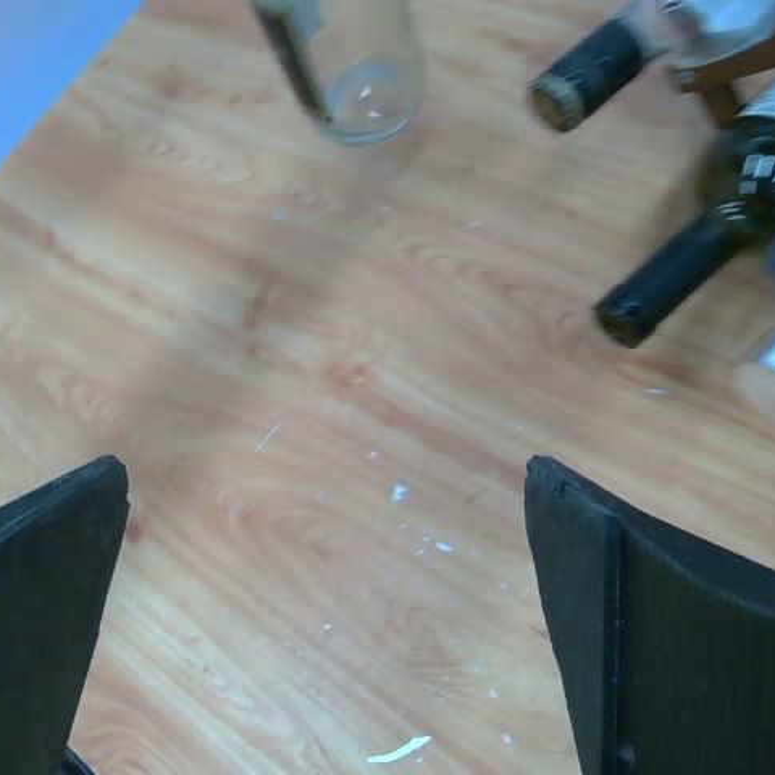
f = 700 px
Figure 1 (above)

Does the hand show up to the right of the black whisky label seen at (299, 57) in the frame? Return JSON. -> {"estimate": true}
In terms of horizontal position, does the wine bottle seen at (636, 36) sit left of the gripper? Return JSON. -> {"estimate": false}
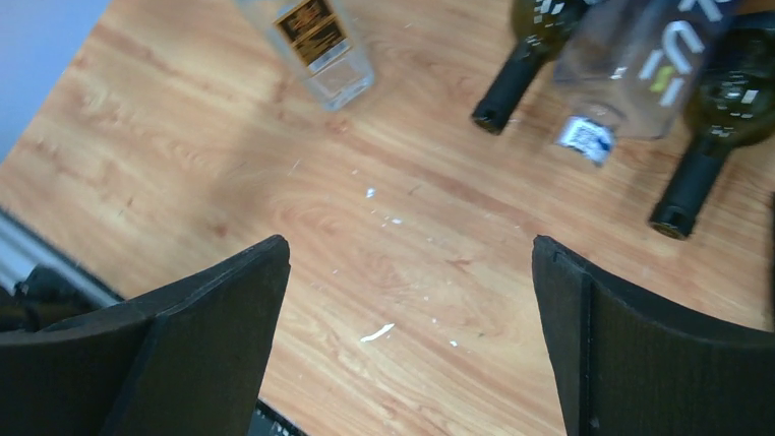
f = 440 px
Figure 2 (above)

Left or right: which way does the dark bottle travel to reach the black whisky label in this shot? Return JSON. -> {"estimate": "left"}
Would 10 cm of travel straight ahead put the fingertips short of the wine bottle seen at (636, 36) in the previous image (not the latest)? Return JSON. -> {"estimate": true}
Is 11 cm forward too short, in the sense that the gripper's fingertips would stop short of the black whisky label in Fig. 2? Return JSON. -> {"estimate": true}
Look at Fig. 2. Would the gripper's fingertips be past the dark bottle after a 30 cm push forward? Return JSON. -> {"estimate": true}
